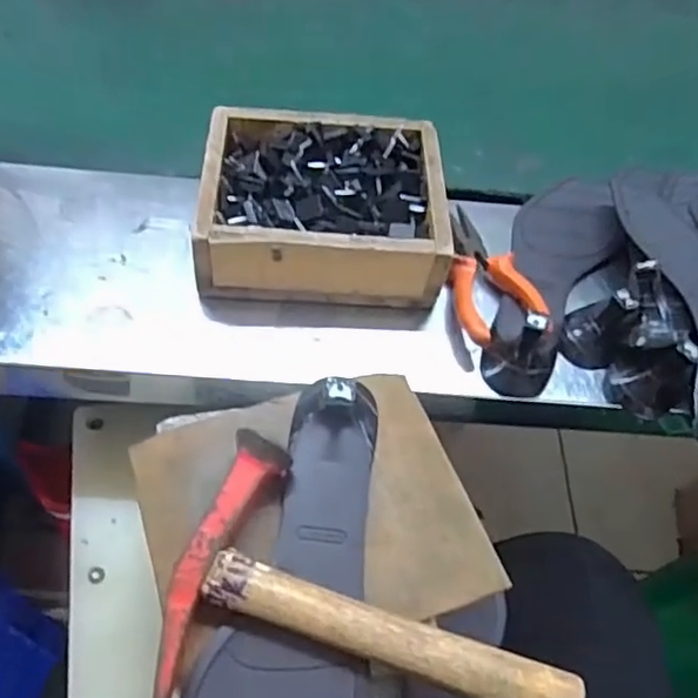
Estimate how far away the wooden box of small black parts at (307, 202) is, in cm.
52.8
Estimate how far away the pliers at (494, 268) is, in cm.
52.5
